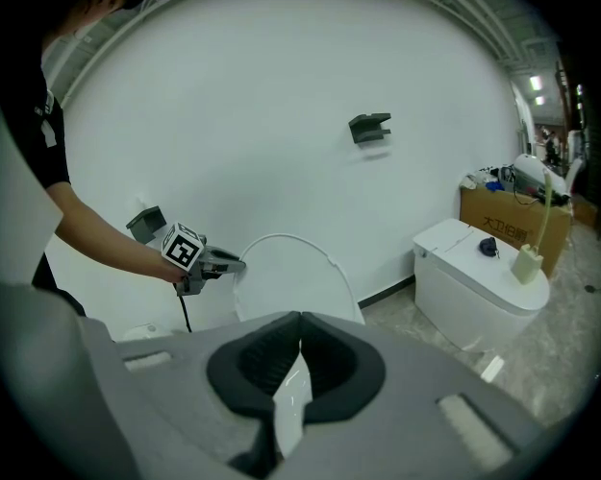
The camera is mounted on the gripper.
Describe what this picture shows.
A wide-angle view over a gripper's dark jaws shows a person at the left holding a device with a black-and-white marker cube near white bathroom fixtures, with a cardboard box on the right.
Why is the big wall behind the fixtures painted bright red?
It isn't red; the wall is white.
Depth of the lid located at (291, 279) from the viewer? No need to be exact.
The depth is 39 centimetres.
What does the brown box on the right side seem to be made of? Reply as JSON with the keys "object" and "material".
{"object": "brown box", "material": "cardboard"}
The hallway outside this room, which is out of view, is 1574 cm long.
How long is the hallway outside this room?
The hallway outside this room is 1574 cm long.
